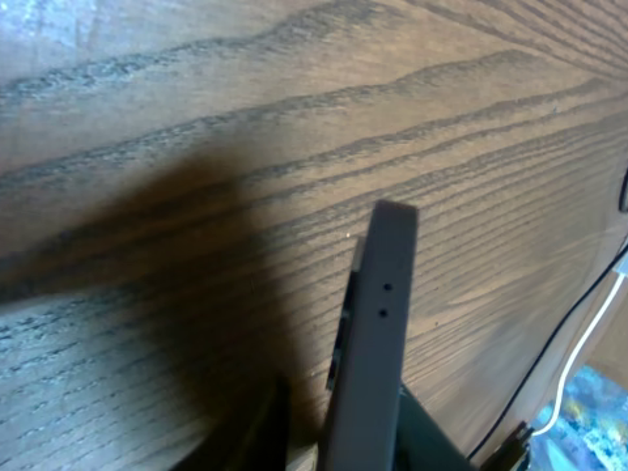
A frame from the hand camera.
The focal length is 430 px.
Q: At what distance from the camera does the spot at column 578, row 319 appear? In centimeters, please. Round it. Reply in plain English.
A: The range from the camera to the spot at column 578, row 319 is 55 cm.
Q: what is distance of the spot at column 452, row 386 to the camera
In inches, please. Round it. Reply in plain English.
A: The estimated depth of the spot at column 452, row 386 from the camera is 12 in.
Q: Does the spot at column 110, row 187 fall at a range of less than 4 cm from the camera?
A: No.
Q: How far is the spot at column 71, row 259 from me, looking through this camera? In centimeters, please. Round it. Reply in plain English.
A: The spot at column 71, row 259 is at a depth of 8 cm.
